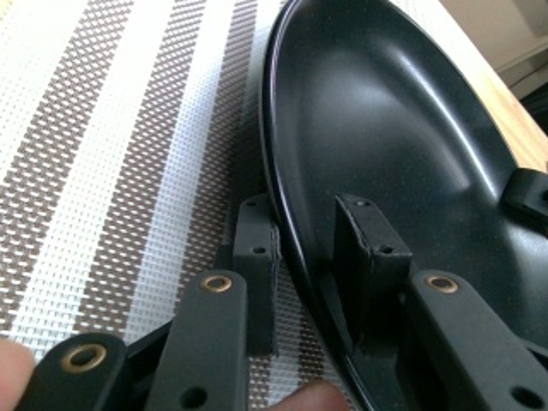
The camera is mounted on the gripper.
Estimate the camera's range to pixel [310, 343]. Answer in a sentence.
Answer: Pixel [310, 343] sits about 108 mm away.
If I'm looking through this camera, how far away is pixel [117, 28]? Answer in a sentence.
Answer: The depth is 111 mm.
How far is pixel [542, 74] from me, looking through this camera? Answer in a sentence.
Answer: It's about 1577 mm away.
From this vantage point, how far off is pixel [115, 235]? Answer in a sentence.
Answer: I'd estimate 93 mm.
